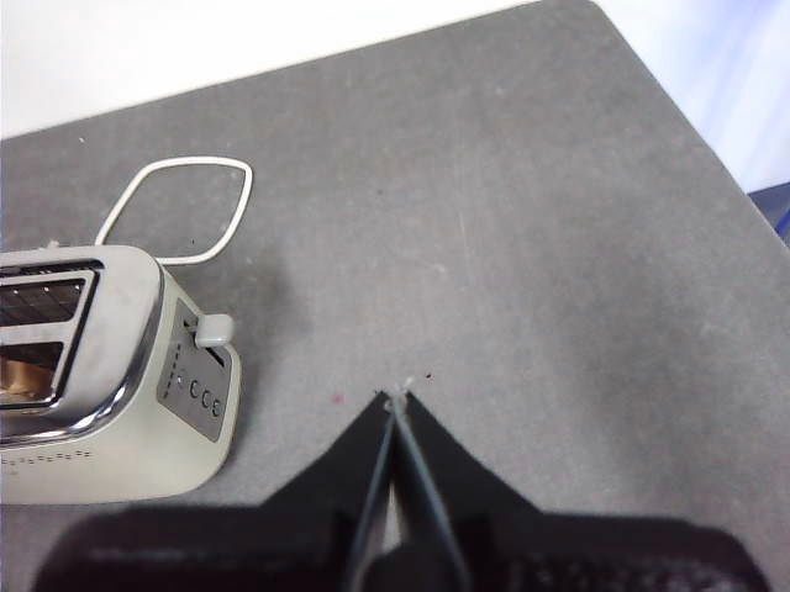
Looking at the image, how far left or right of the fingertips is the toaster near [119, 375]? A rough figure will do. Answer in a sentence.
The lateral offset of the toaster near [119, 375] from the gripper fingertips is 18 cm to the left.

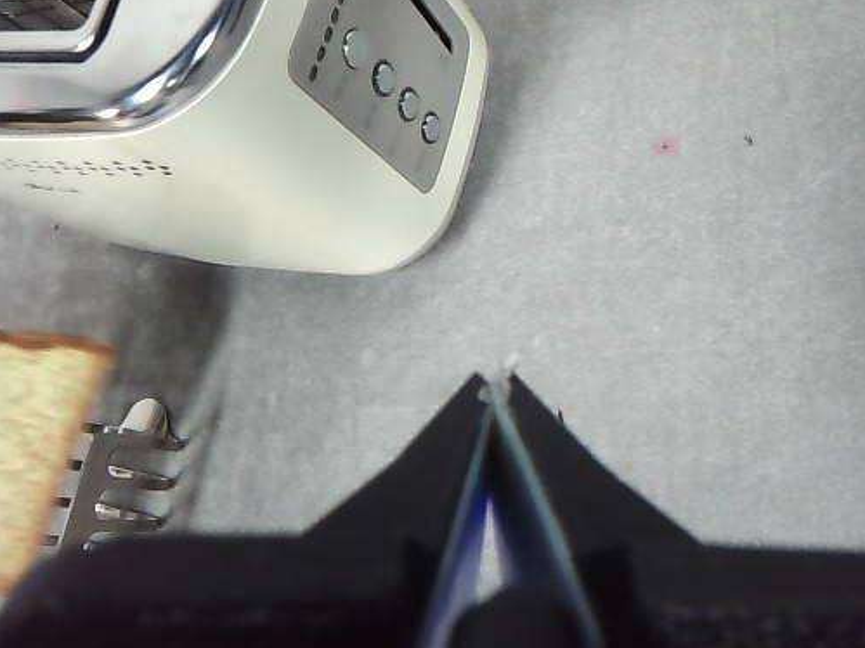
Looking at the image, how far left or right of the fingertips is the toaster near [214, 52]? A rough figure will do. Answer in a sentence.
The lateral offset of the toaster near [214, 52] from the gripper fingertips is 9 cm to the left.

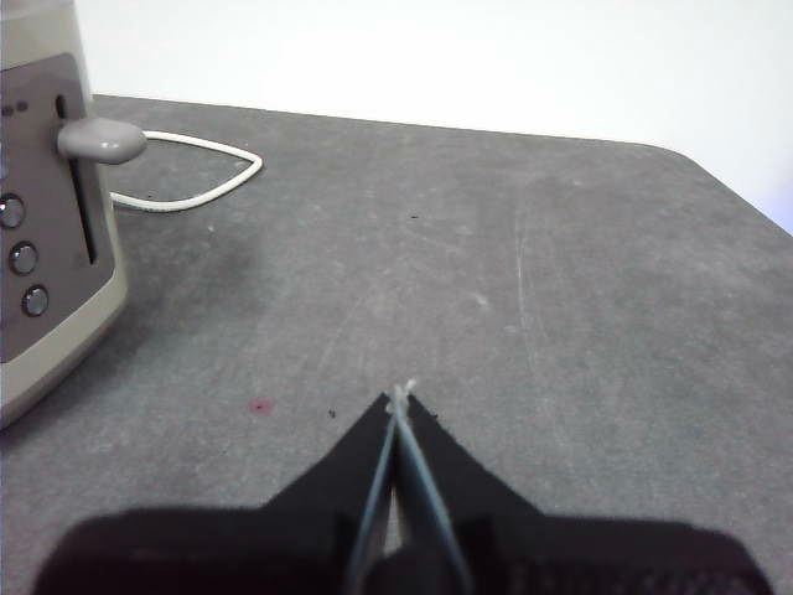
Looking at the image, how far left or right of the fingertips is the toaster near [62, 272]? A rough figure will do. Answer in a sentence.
The lateral offset of the toaster near [62, 272] from the gripper fingertips is 15 cm to the left.

